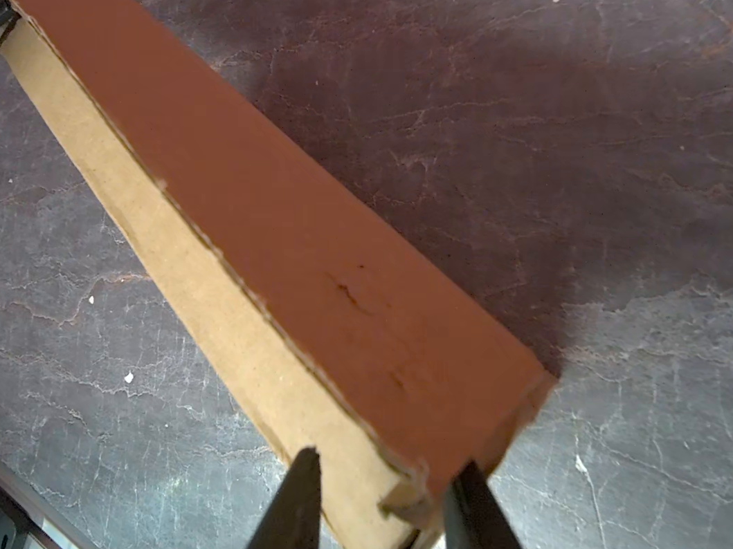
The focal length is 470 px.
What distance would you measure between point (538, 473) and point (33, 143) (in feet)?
1.759

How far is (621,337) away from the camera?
240 mm

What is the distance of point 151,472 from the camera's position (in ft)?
1.195

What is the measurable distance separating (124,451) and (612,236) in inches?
14.56

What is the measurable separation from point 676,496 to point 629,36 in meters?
0.221

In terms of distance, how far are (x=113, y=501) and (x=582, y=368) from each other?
346mm

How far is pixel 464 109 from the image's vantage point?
0.284 meters

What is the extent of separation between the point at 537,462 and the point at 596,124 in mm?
173

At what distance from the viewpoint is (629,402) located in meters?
0.237

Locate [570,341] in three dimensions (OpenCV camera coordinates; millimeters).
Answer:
(108, 32, 250)

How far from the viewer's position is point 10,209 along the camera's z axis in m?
0.480

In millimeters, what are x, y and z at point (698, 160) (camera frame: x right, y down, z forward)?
(170, -55, 229)

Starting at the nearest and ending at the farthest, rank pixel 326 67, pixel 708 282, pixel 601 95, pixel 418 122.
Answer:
pixel 708 282 < pixel 601 95 < pixel 418 122 < pixel 326 67

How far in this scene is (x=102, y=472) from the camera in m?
0.385

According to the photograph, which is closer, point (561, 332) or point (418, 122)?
point (561, 332)

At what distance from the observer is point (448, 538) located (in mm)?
83

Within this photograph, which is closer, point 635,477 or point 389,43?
point 635,477

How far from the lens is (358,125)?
316 millimetres

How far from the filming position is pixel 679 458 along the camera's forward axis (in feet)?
0.747

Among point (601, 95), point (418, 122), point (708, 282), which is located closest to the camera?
point (708, 282)

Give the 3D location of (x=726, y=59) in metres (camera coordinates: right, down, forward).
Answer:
(0.187, -0.105, 0.226)

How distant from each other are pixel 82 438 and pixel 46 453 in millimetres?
45
